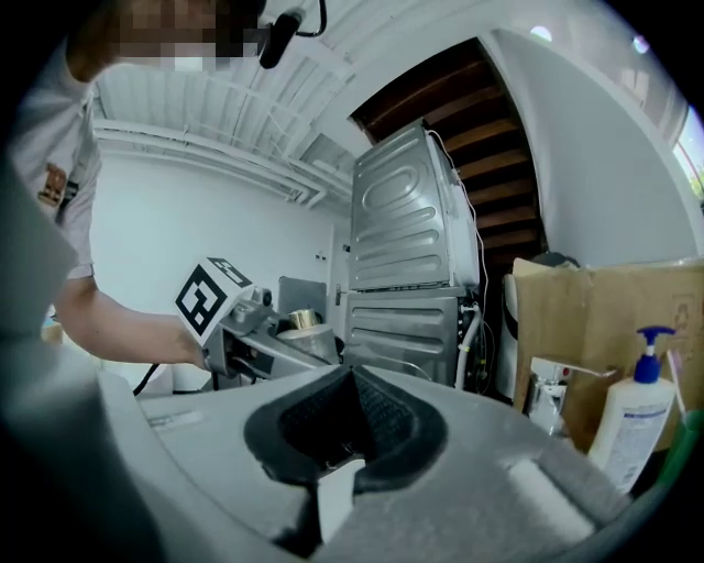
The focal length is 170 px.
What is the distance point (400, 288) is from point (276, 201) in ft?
7.376

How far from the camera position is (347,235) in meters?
2.947

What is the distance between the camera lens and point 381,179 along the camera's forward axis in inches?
29.93

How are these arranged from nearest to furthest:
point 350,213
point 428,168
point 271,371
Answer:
point 271,371
point 428,168
point 350,213

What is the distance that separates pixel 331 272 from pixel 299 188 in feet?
4.312

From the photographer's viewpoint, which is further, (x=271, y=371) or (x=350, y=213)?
(x=350, y=213)

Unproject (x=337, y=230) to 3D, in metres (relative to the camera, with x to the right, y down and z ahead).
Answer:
(-0.287, -0.849, 2.797)

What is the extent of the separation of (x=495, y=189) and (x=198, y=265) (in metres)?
2.108

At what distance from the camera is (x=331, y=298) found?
2.536m

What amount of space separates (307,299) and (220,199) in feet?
5.466

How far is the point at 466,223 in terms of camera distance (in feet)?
1.704

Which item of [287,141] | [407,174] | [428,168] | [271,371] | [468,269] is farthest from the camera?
[287,141]

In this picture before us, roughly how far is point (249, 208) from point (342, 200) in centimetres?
146.7

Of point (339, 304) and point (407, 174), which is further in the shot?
point (339, 304)

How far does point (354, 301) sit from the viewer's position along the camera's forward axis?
0.782m

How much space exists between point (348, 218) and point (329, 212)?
427 mm

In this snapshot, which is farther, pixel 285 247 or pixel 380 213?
pixel 285 247

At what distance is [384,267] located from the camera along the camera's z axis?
0.683m

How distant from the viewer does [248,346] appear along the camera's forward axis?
138mm

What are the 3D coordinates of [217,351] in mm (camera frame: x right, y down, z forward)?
(-123, 65, 118)

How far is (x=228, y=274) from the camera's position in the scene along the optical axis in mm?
147

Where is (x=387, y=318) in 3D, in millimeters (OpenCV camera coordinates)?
(133, 153, 635)

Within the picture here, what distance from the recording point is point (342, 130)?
128.3cm
